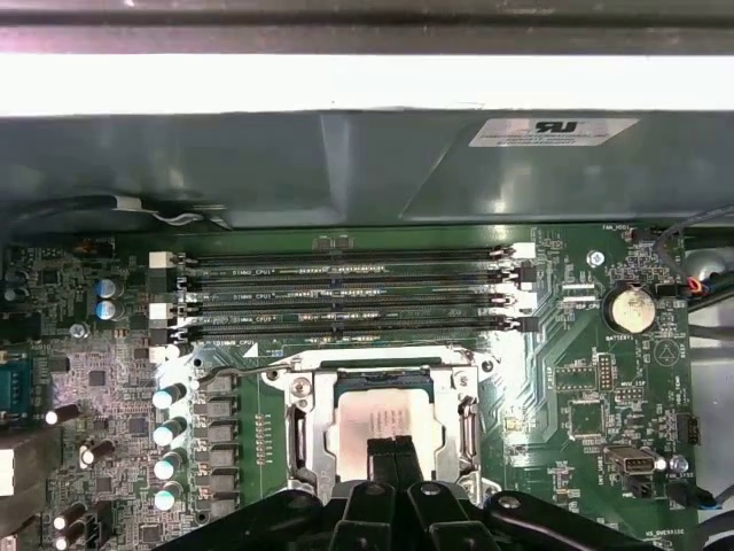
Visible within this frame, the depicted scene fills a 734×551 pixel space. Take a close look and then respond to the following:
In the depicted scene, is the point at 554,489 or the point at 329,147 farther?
the point at 554,489

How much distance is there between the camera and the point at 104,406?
0.633 feet

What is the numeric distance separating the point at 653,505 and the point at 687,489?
0.02 metres

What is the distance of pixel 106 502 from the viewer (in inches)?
7.48

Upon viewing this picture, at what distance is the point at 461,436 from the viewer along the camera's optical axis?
195 millimetres

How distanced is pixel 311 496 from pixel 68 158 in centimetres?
10.1

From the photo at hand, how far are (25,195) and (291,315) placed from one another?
0.335 feet

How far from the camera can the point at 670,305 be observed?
208 millimetres

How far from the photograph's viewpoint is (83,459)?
18.2 cm

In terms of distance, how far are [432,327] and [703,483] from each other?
0.15m

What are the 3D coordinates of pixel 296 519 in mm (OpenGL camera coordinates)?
(-15, -53, -99)

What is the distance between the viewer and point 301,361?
196 millimetres

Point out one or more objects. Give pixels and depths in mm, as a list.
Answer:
- case wall (287, 161): 115 mm
- white sticker (552, 132): 94 mm

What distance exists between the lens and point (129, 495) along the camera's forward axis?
19.2 cm

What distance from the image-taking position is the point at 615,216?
19.9cm

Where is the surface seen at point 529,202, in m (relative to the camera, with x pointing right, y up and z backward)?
(0.060, 0.028, -0.167)

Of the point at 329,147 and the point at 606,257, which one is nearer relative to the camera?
the point at 329,147
